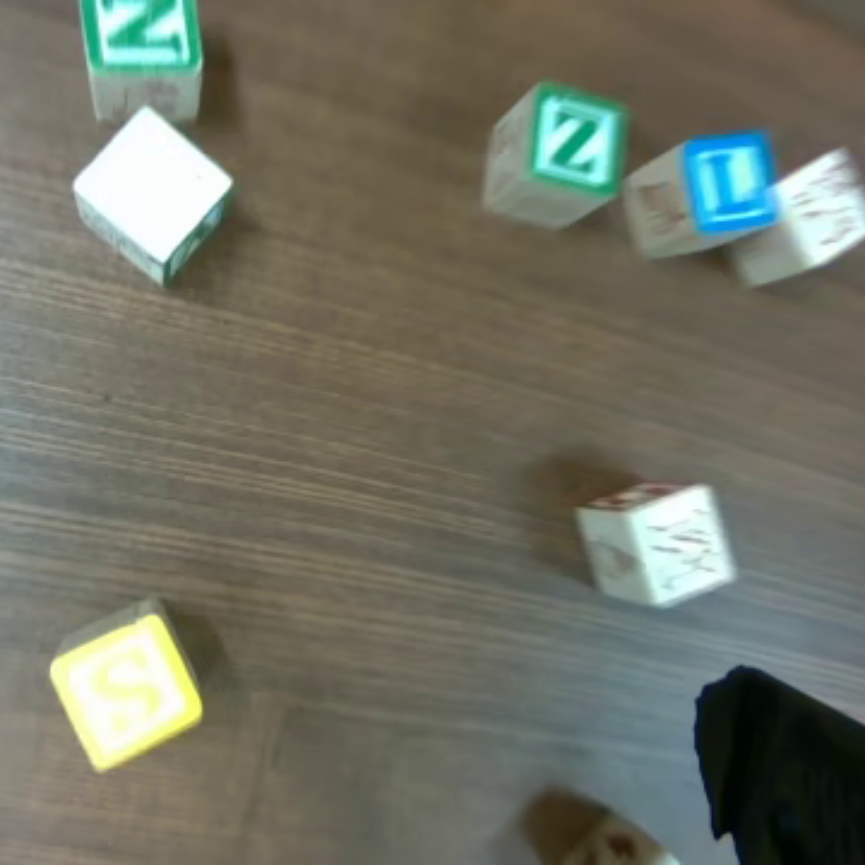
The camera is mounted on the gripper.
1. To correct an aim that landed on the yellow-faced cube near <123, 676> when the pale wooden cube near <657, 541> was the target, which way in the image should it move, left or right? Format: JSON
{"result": "right"}
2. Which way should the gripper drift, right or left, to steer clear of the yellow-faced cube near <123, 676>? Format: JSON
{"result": "right"}
